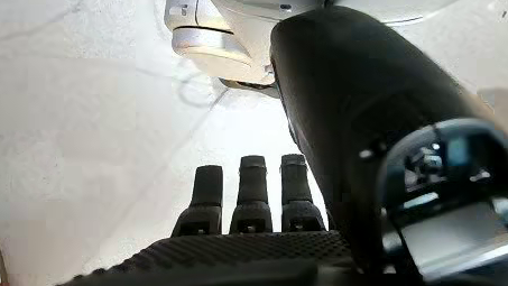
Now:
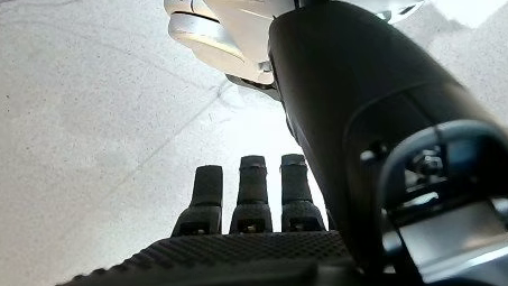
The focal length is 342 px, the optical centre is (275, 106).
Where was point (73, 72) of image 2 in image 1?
[65, 101]
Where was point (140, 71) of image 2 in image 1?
[133, 89]
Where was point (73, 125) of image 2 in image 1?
[74, 154]
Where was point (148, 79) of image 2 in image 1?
[142, 96]
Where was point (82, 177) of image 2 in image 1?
[92, 205]
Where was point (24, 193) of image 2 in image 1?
[35, 230]
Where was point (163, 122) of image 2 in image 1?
[164, 137]
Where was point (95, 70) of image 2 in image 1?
[87, 95]
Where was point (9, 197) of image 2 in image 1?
[21, 237]
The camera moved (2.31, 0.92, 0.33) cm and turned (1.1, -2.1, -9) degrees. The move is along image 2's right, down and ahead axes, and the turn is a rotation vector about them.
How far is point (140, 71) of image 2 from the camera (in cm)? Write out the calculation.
Same point in image 1: (133, 89)
Lens distortion: small
Without the rotation = (133, 89) rotated by (-1.1, 2.1, 9) degrees = (151, 75)
Disparity in x = 151 − 140 = 11 px
Pixels from centre = 151 − 275 = -124 px
Depth = (focal length × move right − pixels from centre × move ahead) / disparity = (342 × 2.31 − (-124) × 0.33) / 11 = (790.02 − (-40.92)) / 11 = 830.94 / 11 = 75.5 cm
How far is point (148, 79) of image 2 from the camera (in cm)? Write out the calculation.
Same point in image 1: (142, 96)
Lens distortion: small
Without the rotation = (142, 96) rotated by (-1.1, 2.1, 9) degrees = (159, 83)
Disparity in x = 159 − 148 = 11 px
Pixels from centre = 159 − 275 = -116 px
Depth = (focal length × move right − pixels from centre × move ahead) / disparity = (342 × 2.31 − (-116) × 0.33) / 11 = (790.02 − (-38.28)) / 11 = 828.3 / 11 = 75.3 cm
